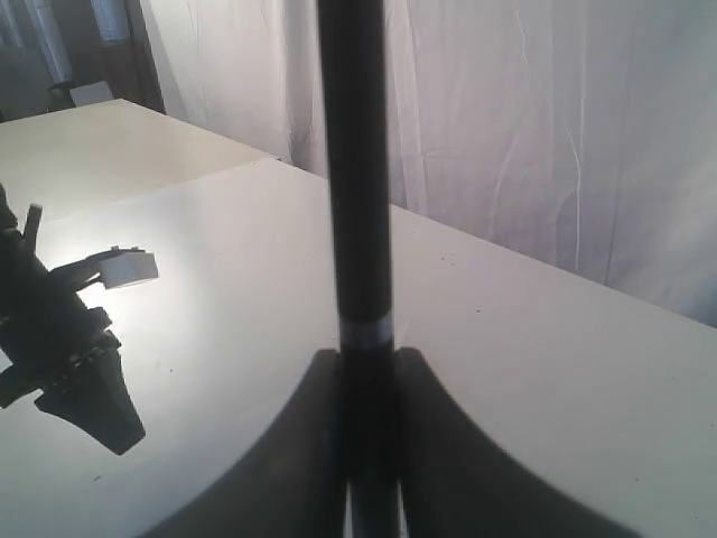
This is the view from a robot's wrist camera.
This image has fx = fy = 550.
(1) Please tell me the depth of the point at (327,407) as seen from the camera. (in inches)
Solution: 3.6 inches
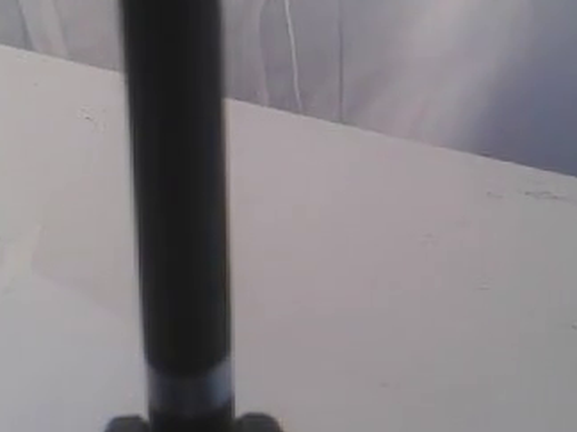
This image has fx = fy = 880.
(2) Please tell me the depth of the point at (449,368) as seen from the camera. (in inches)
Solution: 17.7 inches
